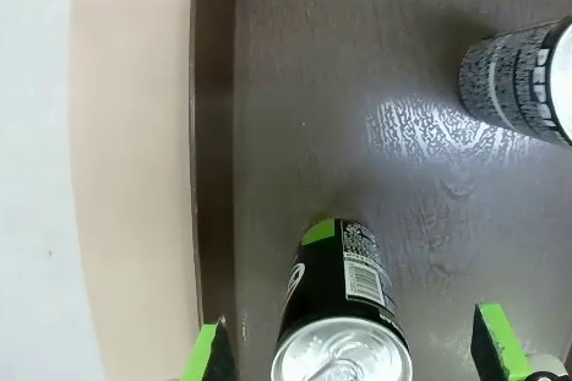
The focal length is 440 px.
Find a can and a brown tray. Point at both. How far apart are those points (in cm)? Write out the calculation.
Can: pixel (342, 363), depth ~ 15.2 cm
Brown tray: pixel (331, 41), depth ~ 23.5 cm
Difference in the image plane ~ 14.5 cm
Depth difference = 23.5 - 15.2 = 8.3 cm
Distance = sqrt(difference in the image plane**2 + depth difference**2) = sqrt(14.5**2 + 8.3**2) = 16.7 cm
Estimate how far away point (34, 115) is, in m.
0.249
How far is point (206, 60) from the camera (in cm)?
22.3
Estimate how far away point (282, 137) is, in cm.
24.9
